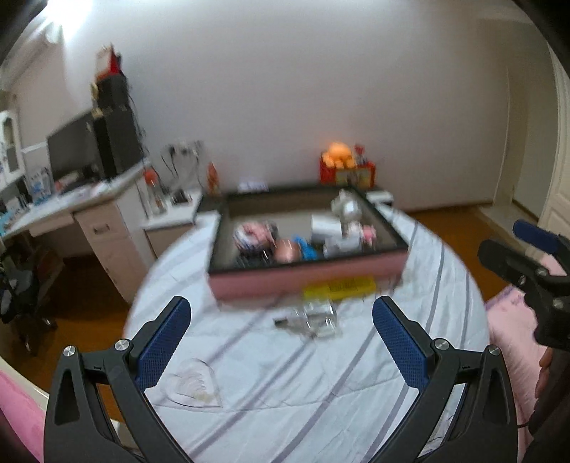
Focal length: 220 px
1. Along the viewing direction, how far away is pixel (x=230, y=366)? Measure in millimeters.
Estimated at 198 millimeters.
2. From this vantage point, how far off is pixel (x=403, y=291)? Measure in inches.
Somewhere near 10.4 inches.
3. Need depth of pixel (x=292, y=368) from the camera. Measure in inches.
Somewhere near 7.7 inches.
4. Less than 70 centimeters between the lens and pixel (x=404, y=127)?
no
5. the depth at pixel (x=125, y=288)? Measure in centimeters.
The camera is 101.4 centimeters from pixel (x=125, y=288).
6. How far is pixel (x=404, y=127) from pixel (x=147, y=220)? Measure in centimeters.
About 182.8 centimeters.
